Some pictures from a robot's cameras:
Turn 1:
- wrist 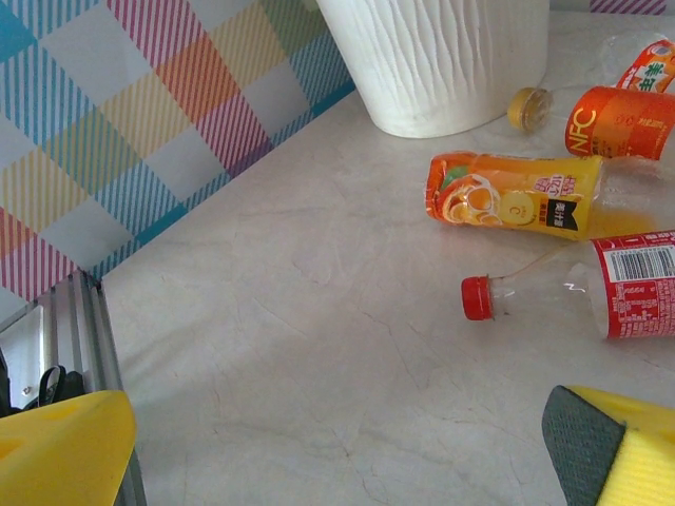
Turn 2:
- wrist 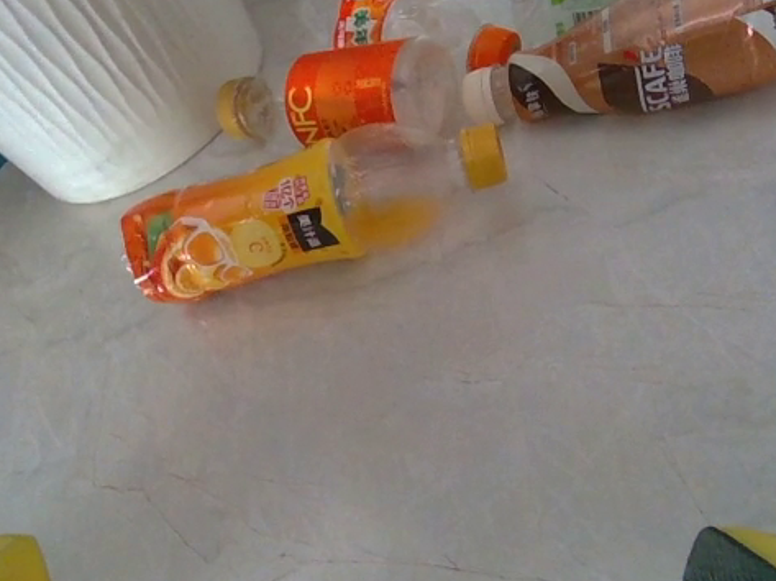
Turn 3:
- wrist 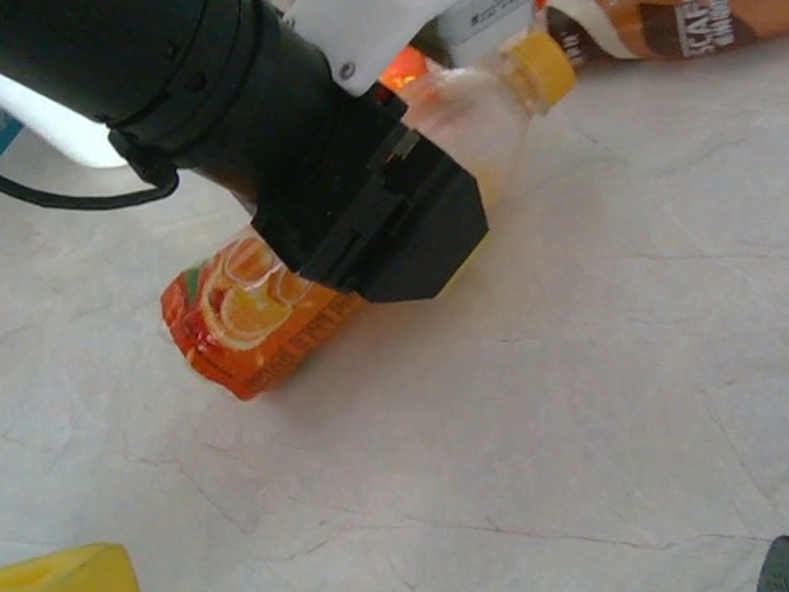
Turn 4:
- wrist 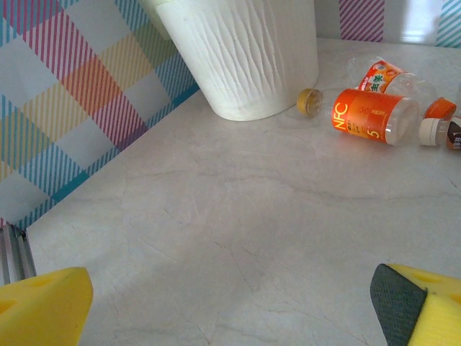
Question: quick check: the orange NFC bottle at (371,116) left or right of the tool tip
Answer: right

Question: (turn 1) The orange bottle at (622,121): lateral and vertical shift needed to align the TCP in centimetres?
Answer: right: 21.6 cm, then up: 2.6 cm

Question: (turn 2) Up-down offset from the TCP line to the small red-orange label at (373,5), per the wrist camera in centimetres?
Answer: up: 7.3 cm

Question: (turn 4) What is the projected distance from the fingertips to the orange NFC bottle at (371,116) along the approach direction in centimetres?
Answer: around 26.7 cm

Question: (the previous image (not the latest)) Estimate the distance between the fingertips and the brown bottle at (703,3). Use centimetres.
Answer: around 28.0 cm

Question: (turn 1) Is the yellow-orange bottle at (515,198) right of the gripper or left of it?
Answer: right

